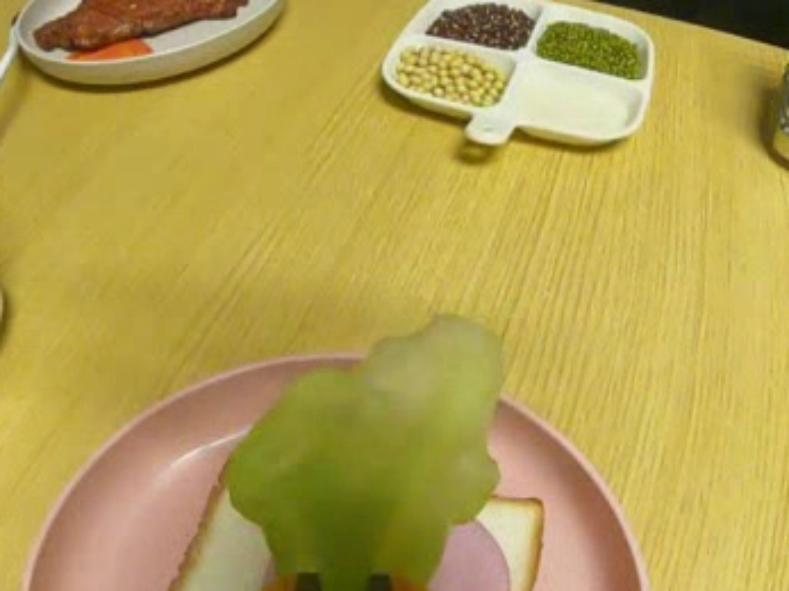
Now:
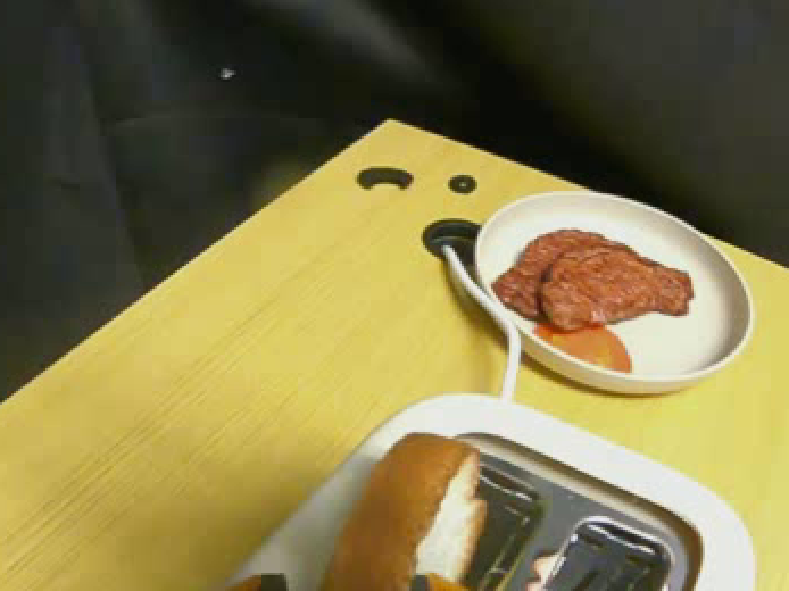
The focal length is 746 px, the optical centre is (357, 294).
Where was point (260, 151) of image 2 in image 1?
out of view
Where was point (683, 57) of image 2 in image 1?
out of view
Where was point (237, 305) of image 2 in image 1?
out of view
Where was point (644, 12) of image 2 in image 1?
out of view
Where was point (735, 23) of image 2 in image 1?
out of view
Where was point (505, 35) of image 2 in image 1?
out of view
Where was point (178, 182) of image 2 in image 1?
out of view
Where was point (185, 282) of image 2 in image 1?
out of view
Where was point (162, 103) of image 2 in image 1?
out of view
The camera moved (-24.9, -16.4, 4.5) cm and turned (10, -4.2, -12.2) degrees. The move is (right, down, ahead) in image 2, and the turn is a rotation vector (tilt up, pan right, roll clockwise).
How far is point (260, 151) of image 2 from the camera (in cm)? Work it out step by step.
Same point in image 1: out of view, so can't triangulate
Depth by eye ≈ 85.4 cm
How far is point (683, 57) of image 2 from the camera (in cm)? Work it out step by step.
Same point in image 1: out of view, so can't triangulate
Depth by eye ≈ 55.7 cm
